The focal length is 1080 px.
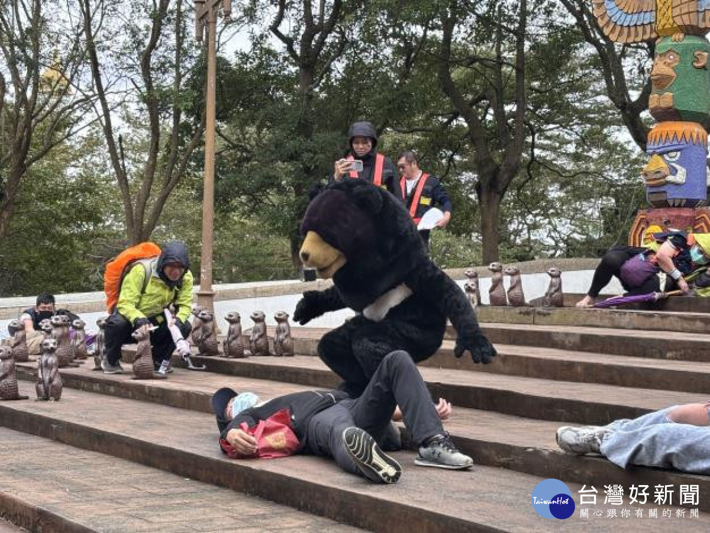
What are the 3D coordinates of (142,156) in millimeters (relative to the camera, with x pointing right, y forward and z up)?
(-6540, 33188, 3384)

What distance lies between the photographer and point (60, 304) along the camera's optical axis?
50.5 feet

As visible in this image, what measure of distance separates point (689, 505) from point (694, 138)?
27.8 ft

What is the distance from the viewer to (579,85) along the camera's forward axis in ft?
82.2

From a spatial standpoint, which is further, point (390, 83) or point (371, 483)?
point (390, 83)

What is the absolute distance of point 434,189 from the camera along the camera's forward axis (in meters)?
9.68

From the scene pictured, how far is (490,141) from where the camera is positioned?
78.0 feet

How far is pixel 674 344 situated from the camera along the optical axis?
8.38 m

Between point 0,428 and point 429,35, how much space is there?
1533 cm

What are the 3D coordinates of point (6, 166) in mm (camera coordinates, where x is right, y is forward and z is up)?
(-7164, 22172, 2054)

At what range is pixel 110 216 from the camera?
31.5 metres

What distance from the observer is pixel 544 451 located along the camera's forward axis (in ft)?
17.9

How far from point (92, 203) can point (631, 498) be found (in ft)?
75.0

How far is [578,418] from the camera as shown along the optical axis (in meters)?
6.43

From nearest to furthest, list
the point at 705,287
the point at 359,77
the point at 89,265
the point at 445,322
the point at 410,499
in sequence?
1. the point at 410,499
2. the point at 445,322
3. the point at 705,287
4. the point at 359,77
5. the point at 89,265

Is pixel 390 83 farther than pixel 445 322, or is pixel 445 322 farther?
pixel 390 83

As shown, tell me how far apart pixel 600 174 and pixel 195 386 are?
1973 cm

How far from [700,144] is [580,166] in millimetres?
17507

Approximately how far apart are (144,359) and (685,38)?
24.0 ft

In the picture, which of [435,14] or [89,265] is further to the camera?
[89,265]

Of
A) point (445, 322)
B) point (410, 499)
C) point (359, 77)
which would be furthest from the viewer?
point (359, 77)

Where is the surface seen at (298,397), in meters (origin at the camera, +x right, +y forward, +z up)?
(-0.33, 6.21, -0.75)

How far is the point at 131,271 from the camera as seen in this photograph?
964 cm
